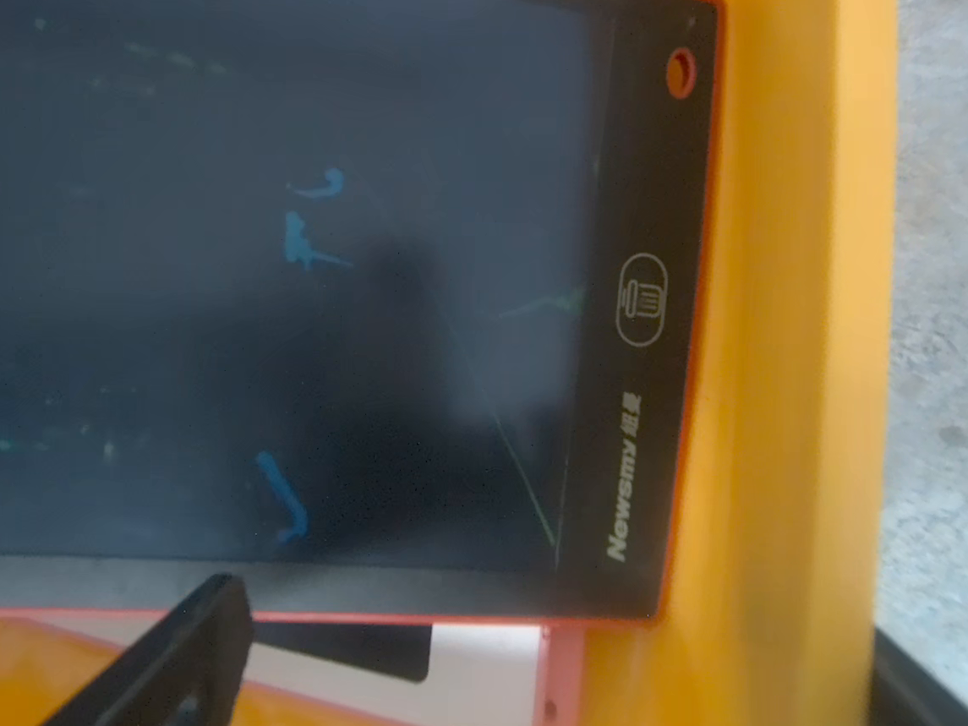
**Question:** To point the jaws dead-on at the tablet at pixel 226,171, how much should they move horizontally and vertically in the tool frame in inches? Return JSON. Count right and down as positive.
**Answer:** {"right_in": -2.4, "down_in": -2.2}

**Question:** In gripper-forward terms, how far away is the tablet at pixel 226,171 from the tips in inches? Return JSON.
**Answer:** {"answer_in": 1.8}

